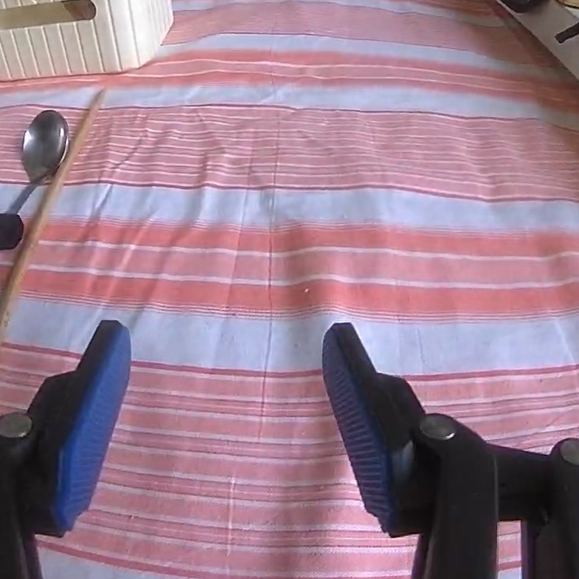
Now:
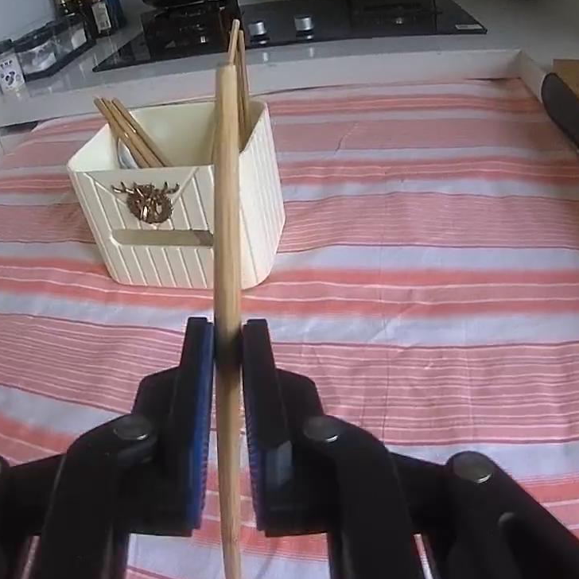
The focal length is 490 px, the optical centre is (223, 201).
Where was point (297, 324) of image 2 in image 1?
[178, 92]
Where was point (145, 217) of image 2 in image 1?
out of view
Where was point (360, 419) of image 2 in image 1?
[248, 169]
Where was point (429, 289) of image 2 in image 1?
[322, 67]
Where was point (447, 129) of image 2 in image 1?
out of view
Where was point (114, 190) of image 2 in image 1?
out of view
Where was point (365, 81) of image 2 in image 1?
out of view
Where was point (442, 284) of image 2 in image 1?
[337, 63]
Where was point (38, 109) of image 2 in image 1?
out of view
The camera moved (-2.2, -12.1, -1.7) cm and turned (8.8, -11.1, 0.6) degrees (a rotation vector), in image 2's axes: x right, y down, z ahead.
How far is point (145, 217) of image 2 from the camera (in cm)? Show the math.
In image 1: out of view, so can't triangulate
Depth ≈ 39.3 cm
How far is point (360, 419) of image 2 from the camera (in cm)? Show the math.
In image 1: (248, 169)
Lens distortion: too large to triangulate
Depth ≈ 28.9 cm
